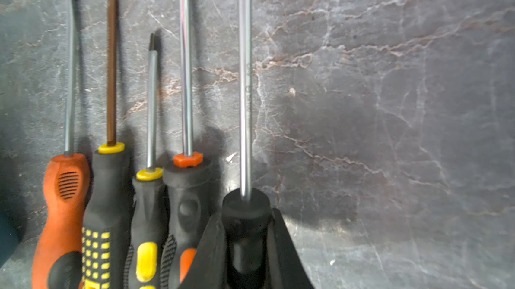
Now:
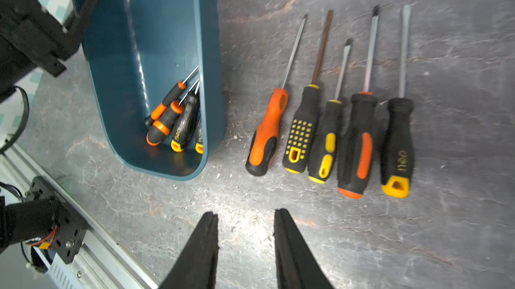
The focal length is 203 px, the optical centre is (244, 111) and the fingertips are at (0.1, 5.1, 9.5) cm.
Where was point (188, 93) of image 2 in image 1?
out of view
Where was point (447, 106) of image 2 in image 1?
[332, 154]
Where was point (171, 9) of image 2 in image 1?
out of view
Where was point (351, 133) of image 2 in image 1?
[167, 248]
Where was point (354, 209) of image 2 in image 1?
out of view
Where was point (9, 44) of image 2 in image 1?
out of view
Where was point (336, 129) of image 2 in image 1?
[160, 227]
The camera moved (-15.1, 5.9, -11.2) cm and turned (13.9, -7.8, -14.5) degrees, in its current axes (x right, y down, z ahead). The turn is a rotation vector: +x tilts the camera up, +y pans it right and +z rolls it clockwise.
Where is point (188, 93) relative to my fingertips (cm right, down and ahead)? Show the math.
Match in image 1: out of view, so can't triangulate
Estimated depth: about 27.7 cm
Right of the camera: about -7.6 cm
Down from the camera: about -2.3 cm
From the fingertips = (right, down, depth) - fingertips = (-7.6, -2.3, 27.7) - (0.1, 5.1, 9.5) = (-7.7, -7.4, 18.2) cm
Between the fingers? no
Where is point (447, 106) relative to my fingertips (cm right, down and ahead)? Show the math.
Match in image 1: (332, 154)
Lens distortion: small
With the camera's turn undone = (332, 154) rotated by (-13.9, 7.8, 14.5) degrees = (355, 244)
Shift in y = 244 - 106 = 138 px
Pixels from centre = 244 - 111 = 133 px
Depth = (focal length * move down - pixels from centre * move ahead) / shift = (203 * 5.9 - 133 * (-11.2)) / 138 = (1197.7 - (-1489.6)) / 138 = 2687.3 / 138 = 19.5 cm
Right of the camera: about 19.7 cm
Down from the camera: about -0.5 cm
From the fingertips = (right, down, depth) - fingertips = (19.7, -0.5, 19.5) - (0.1, 5.1, 9.5) = (19.6, -5.6, 10.0) cm
Between the fingers? no
